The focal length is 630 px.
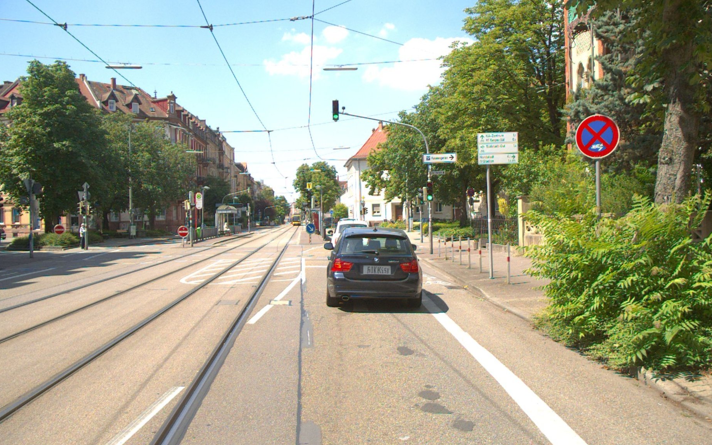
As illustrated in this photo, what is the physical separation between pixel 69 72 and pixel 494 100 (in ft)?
112

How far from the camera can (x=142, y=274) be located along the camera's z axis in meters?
19.3

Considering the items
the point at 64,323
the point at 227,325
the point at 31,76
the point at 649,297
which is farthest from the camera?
the point at 31,76

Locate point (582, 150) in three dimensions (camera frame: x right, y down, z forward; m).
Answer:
(3.29, -0.99, 9.05)

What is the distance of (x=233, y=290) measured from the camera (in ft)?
46.1

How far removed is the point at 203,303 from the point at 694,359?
834cm

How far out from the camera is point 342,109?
27.5 m

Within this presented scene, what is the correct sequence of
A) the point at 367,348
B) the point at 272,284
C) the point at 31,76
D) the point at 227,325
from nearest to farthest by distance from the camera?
the point at 367,348, the point at 227,325, the point at 272,284, the point at 31,76

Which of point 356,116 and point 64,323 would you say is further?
point 356,116

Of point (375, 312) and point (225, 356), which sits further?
point (375, 312)

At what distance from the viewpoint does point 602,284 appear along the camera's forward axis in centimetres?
741

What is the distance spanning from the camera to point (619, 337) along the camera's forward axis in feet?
23.3

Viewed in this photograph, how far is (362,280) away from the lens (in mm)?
10473

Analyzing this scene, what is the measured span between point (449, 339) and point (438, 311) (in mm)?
2811

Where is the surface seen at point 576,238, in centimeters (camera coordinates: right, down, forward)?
(285, 20, 809)

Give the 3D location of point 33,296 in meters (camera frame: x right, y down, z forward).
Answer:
(-7.27, 1.60, 14.13)

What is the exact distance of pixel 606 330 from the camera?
291 inches

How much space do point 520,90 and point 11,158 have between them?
1586 inches

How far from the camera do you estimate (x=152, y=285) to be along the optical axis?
618 inches

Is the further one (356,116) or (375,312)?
(356,116)

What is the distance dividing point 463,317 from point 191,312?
4598mm

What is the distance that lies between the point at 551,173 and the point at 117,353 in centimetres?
1822

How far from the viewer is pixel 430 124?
1760 inches
